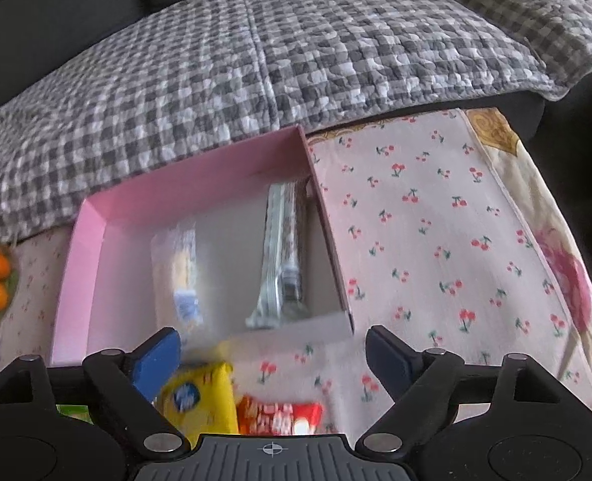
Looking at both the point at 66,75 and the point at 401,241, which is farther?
the point at 66,75

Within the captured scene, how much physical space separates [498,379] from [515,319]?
19.8 cm

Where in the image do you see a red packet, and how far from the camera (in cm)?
[278,415], 22.0 cm

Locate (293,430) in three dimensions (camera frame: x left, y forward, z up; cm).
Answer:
(0.0, 21.3, -11.9)

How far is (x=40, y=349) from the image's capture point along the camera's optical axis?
327mm

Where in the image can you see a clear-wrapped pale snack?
[178, 267]

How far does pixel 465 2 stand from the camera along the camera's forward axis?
0.477 metres

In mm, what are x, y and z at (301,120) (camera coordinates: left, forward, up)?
(-6, 367, 121)

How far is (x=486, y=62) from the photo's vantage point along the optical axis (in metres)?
0.344

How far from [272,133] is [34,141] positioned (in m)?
0.362

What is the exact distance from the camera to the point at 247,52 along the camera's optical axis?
398 millimetres

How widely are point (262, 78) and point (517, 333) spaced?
13.28 inches

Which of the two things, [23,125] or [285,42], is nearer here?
[285,42]

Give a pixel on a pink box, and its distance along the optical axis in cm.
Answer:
(82, 267), 33.5 cm

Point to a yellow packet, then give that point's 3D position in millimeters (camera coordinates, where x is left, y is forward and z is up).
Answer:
[201, 400], at (62, 228, -107)

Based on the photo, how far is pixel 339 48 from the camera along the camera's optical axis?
370 millimetres

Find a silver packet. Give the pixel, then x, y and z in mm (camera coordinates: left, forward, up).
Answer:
(283,261), at (9, 278, -16)

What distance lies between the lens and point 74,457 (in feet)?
0.151

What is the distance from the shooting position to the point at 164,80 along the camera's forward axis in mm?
416

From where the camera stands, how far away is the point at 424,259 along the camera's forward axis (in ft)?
0.932

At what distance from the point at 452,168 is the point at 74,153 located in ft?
1.383

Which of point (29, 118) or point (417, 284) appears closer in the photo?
point (417, 284)
